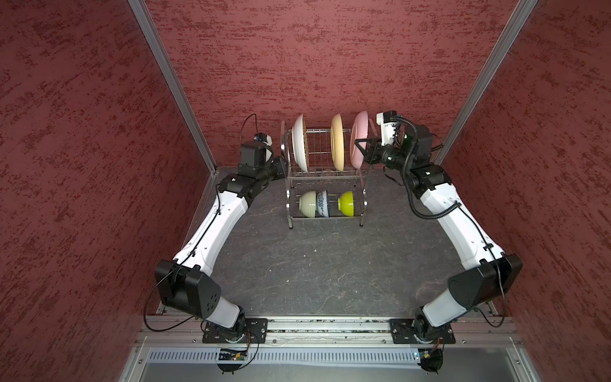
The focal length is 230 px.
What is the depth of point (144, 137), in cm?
76.9
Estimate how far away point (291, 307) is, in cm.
80.7
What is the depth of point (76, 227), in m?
0.549
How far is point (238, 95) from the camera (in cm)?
94.5
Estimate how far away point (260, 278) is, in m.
0.868
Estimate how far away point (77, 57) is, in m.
0.547
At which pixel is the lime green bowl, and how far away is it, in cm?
(346, 200), 95.1 cm
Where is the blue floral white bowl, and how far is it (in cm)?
(322, 206), 91.5 cm
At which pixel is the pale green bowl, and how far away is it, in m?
(307, 200), 0.918 m
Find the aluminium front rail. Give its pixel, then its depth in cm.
(291, 340), 74.5 cm
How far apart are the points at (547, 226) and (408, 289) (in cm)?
45.6
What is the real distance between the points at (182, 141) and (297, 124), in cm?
57.1
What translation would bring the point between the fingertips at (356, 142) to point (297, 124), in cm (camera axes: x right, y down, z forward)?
-18.7, -6.0, 1.2
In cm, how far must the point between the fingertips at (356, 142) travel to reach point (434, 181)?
27.7
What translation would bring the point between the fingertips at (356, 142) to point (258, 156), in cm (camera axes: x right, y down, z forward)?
-27.7, 6.4, -13.9
